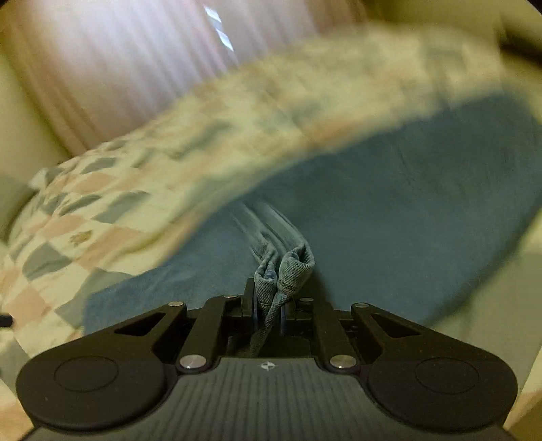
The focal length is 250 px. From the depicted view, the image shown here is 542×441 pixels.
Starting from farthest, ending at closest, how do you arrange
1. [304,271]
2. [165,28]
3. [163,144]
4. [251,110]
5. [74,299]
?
[165,28] → [163,144] → [251,110] → [74,299] → [304,271]

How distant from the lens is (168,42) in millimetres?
1302

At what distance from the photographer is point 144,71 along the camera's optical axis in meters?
1.387

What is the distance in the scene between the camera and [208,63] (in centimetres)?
149.7

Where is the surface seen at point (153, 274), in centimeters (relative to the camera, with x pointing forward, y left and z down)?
(26.7, 13.3, 4.8)

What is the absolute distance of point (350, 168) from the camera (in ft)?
0.794

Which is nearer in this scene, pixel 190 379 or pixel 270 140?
pixel 190 379

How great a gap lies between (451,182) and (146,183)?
2.002 ft

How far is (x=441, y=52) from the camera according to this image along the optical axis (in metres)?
0.433

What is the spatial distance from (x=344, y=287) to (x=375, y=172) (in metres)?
0.118

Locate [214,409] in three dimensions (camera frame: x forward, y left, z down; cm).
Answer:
(4.2, 1.1, 3.7)

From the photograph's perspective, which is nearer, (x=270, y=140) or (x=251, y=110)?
(x=270, y=140)

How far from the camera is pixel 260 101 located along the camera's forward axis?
1.948 ft

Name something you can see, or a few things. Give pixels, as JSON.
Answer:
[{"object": "bunched hems", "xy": [287, 271]}]

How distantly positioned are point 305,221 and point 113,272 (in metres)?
0.315

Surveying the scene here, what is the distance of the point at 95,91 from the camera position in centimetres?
133.2

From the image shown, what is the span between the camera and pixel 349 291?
6.92 inches

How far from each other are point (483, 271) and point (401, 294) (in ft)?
0.221
